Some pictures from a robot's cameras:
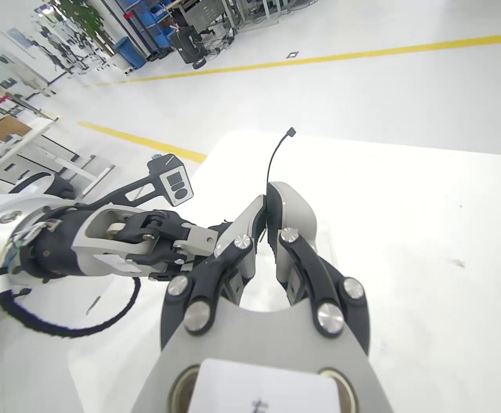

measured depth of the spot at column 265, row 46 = 249 centimetres
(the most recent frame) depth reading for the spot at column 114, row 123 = 295 centimetres
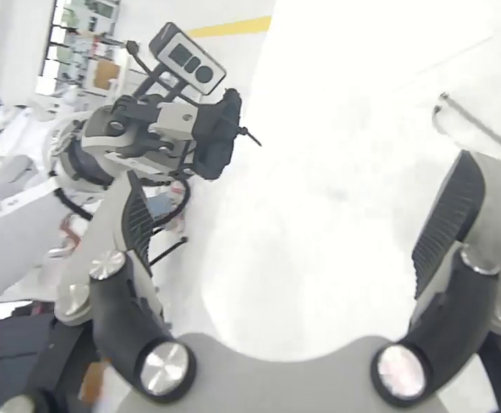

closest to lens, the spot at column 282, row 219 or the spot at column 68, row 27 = the spot at column 282, row 219
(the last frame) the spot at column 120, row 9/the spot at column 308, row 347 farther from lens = the spot at column 120, row 9
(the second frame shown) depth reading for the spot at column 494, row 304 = 7 centimetres
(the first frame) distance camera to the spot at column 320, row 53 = 188 centimetres
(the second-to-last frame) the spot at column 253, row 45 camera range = 266 centimetres
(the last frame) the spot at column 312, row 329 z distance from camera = 32 centimetres
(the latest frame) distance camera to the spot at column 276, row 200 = 39 centimetres
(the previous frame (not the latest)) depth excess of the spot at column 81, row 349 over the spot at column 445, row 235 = 8 centimetres
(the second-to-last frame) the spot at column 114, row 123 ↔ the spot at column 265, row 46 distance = 275 centimetres
